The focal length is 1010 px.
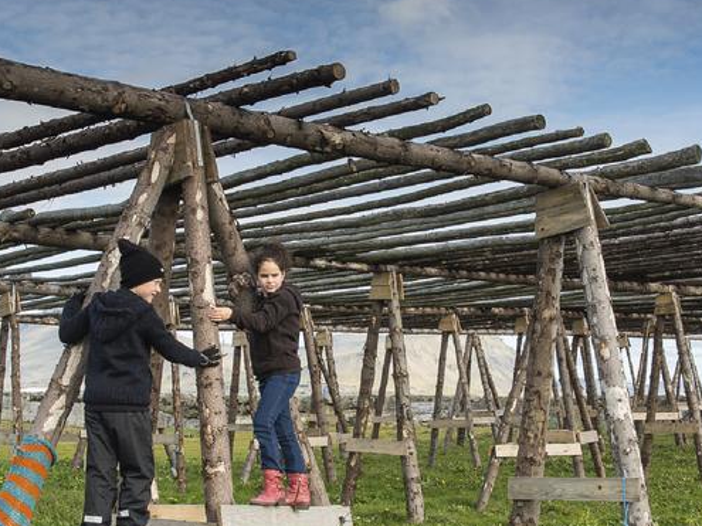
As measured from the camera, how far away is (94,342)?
509cm

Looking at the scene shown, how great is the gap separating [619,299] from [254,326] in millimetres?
10600

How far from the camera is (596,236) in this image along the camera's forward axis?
7.48m

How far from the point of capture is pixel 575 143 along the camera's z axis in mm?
7110

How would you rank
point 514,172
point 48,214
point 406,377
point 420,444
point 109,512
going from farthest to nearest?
point 420,444 > point 406,377 > point 48,214 > point 514,172 > point 109,512

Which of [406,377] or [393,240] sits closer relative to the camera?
[393,240]

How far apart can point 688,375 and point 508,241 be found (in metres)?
6.47

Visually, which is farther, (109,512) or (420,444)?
(420,444)

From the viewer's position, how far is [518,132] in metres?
6.82

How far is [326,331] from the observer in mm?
18667

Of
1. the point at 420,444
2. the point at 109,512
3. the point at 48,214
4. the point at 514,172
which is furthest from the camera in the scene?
the point at 420,444

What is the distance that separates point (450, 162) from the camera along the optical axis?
6.83m

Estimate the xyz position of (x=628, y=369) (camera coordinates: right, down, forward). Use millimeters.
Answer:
(7397, 2828, 26409)

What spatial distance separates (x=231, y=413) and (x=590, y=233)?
1107cm

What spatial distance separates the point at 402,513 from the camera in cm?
1180

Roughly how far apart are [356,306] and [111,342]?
1217 cm

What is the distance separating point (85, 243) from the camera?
905cm

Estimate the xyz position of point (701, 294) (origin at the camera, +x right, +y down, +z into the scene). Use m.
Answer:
(5.09, 0.45, 14.49)

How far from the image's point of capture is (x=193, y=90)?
5.73 metres

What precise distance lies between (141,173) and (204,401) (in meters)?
1.29

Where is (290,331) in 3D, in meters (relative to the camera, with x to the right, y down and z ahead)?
(-0.36, 0.41, 5.97)

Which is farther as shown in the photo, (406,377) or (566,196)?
(406,377)

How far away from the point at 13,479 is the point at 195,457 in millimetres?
17128
